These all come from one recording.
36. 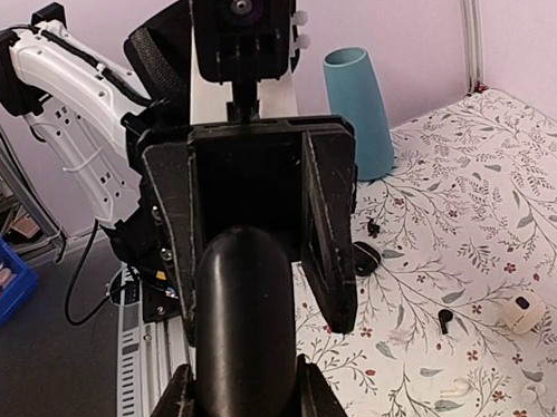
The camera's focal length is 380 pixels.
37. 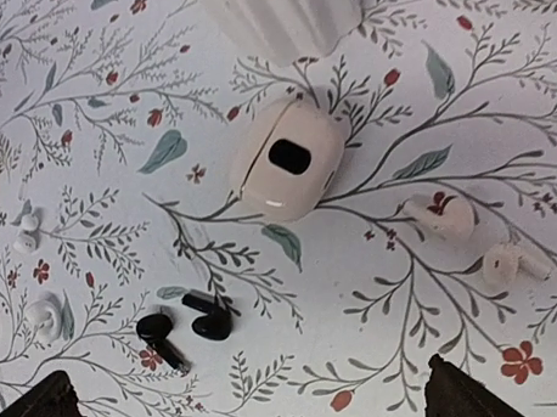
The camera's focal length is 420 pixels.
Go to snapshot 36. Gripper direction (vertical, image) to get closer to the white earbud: down.
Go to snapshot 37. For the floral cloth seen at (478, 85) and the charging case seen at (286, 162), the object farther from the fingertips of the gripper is the floral cloth.
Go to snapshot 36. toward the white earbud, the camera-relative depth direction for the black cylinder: farther
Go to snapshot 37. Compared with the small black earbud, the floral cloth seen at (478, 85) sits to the right in the photo.
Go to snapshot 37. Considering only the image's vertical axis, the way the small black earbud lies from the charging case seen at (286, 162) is down.
